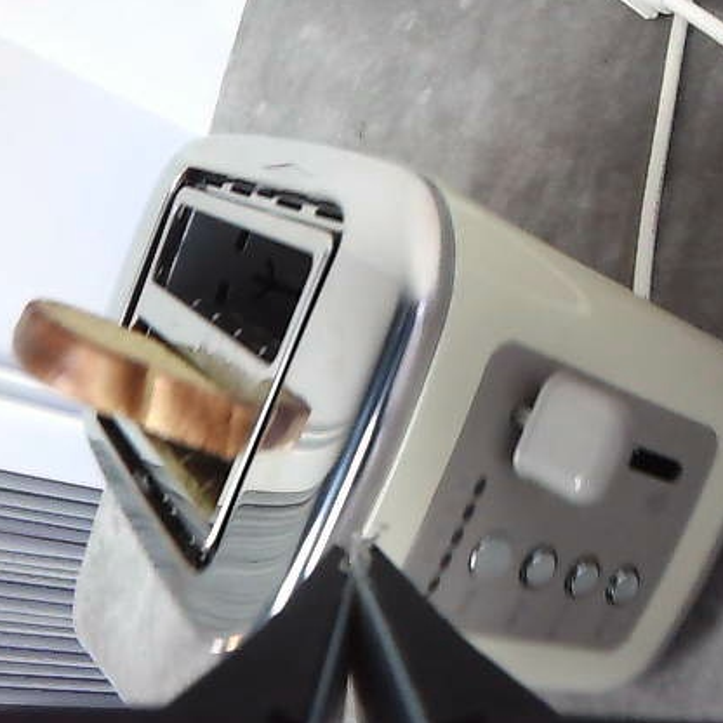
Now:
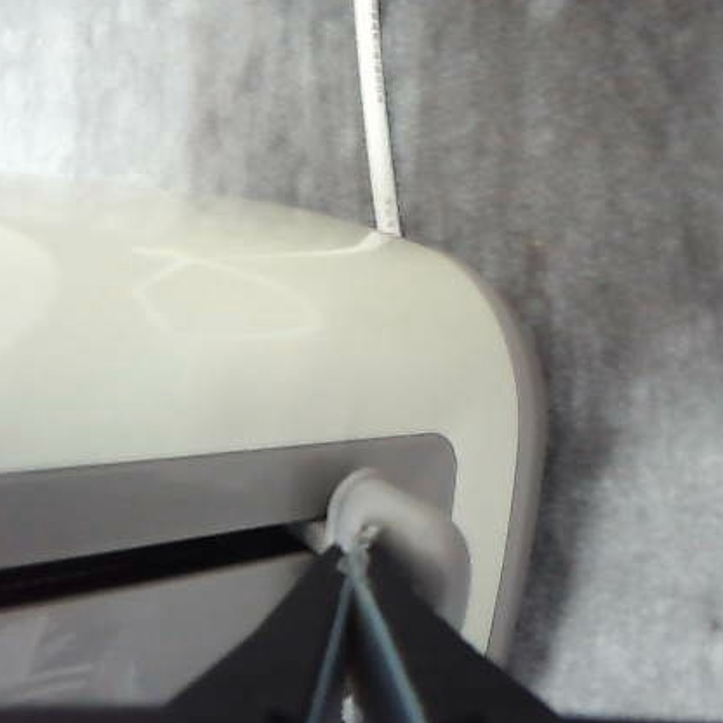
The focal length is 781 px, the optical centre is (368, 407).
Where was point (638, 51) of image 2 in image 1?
out of view
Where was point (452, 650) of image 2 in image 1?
on the gripper
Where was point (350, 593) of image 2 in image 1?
on the gripper
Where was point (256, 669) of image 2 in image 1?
on the gripper
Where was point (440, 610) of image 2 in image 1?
on the gripper
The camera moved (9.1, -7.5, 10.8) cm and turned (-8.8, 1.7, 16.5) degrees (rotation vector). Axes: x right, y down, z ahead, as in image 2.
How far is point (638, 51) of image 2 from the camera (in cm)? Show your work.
In image 1: out of view, so can't triangulate
Depth ≈ 16.3 cm
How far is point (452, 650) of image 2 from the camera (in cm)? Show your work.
In image 1: it moves with the camera, so can't triangulate
Depth ≈ 9.4 cm
